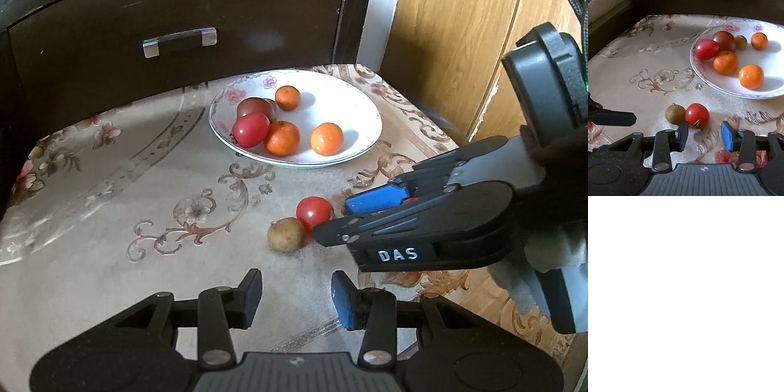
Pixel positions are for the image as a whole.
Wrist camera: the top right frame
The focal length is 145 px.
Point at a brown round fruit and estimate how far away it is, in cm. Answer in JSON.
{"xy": [674, 114], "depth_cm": 17.0}
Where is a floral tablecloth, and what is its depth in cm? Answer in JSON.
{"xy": [626, 88], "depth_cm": 23.3}
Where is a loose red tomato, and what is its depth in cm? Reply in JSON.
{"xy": [697, 115], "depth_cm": 16.1}
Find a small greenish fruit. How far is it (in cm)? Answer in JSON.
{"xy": [741, 42], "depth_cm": 22.8}
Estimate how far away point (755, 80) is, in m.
0.170
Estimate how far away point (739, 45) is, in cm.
23.1
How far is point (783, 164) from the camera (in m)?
0.052
